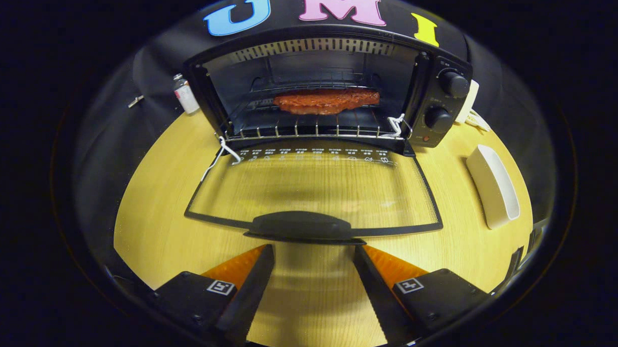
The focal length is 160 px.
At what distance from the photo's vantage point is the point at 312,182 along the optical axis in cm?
19.2

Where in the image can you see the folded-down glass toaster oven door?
[312,189]

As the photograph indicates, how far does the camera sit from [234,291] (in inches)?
2.36

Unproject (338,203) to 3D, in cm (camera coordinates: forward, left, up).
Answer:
(17.0, -3.1, -3.6)

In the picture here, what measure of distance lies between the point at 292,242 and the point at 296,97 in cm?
19.1

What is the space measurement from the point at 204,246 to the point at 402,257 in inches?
8.76

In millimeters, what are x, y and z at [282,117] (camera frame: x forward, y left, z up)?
(269, 46, 112)

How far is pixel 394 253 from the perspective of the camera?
4.98 inches

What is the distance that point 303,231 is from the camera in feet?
0.505

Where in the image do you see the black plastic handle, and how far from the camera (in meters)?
(301, 225), 0.158 meters

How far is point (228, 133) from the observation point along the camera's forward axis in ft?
0.721

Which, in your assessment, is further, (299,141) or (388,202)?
(299,141)

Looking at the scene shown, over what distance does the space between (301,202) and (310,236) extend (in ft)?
0.146

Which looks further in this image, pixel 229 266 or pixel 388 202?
pixel 388 202

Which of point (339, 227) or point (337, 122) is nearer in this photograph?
point (339, 227)

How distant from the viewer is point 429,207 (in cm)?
14.8

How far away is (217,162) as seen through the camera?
24.0 centimetres

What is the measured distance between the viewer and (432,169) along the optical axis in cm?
18.4

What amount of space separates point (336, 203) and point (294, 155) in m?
0.096
